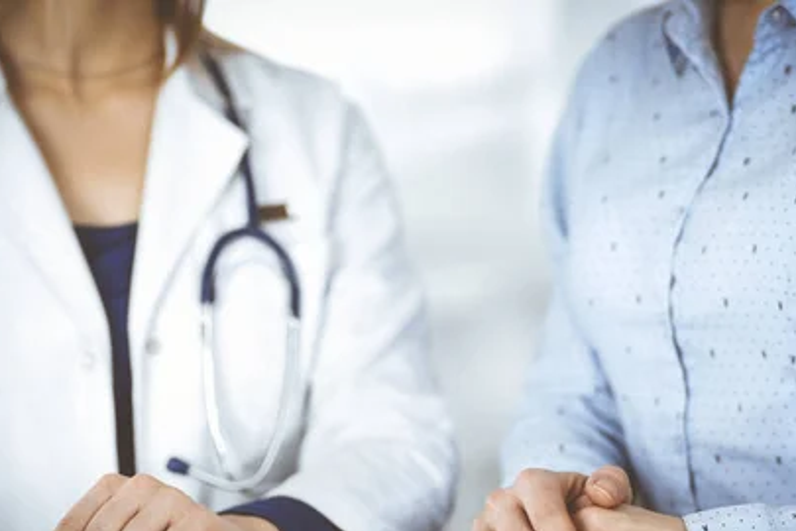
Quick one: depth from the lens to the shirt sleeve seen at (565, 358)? 123 centimeters
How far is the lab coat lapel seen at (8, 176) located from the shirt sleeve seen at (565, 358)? 41 centimeters
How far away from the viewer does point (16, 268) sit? 109 centimeters
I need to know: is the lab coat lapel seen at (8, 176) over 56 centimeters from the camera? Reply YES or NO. YES
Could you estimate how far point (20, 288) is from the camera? 108 centimeters
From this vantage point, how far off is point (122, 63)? 118 centimeters
